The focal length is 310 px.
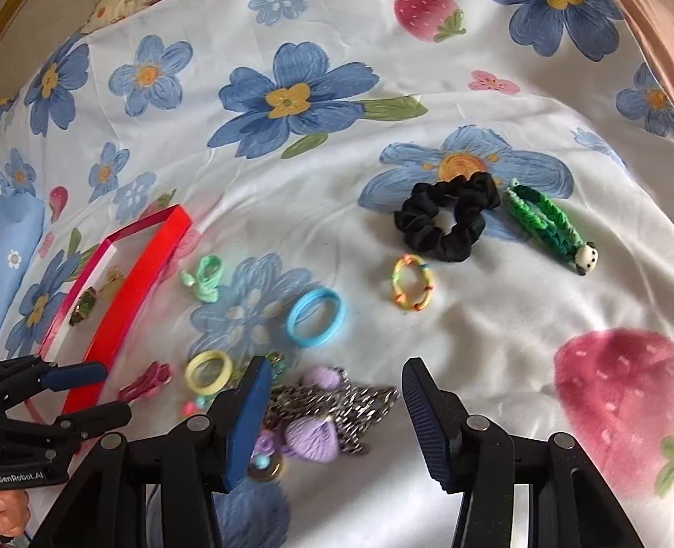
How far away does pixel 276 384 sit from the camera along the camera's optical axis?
171 mm

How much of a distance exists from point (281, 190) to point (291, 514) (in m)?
0.27

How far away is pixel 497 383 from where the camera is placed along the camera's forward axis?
0.13 meters

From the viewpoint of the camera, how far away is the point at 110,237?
39.4 cm

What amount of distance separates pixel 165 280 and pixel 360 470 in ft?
0.83

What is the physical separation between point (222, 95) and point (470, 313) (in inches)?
20.69

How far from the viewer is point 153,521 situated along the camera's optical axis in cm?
11.4

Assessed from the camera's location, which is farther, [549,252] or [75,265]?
[75,265]

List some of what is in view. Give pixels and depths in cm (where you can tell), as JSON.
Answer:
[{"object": "green braided clip", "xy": [550, 229], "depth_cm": 16.7}, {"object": "small multicolour ring", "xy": [412, 285]}, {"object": "blue ring", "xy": [317, 318]}, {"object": "black scrunchie", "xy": [444, 219], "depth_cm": 19.6}, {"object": "floral sheet", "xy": [308, 88], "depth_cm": 42.3}]

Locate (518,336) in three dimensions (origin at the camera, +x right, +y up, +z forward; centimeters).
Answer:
(9.7, -3.3, 14.4)

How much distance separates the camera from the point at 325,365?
0.562 feet

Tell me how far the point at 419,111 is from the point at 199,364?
13.83 inches

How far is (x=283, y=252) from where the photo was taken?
240 millimetres

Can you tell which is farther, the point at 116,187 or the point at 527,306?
the point at 116,187

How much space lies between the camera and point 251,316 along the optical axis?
214 millimetres

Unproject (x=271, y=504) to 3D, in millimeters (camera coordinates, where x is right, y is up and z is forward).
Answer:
(-33, -114, 122)

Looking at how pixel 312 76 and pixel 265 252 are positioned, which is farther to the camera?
pixel 312 76

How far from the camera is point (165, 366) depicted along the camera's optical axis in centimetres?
19.9
